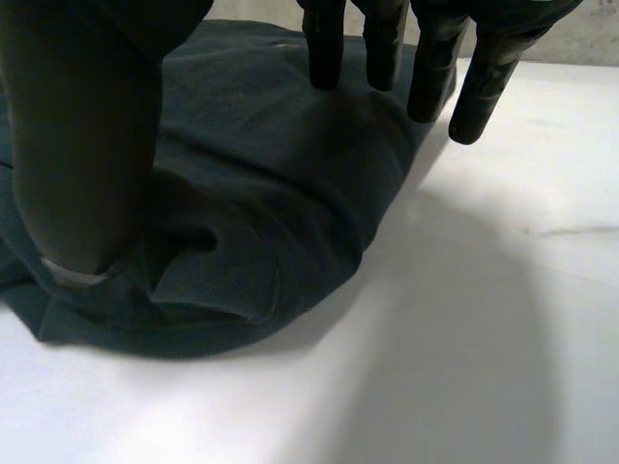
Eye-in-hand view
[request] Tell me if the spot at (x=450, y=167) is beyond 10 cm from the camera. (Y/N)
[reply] Y
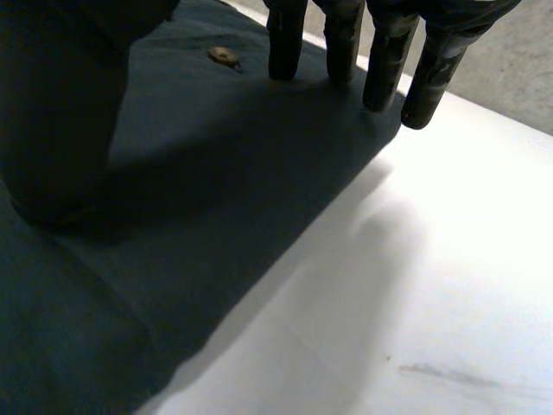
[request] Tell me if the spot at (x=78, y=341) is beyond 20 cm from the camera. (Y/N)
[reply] N
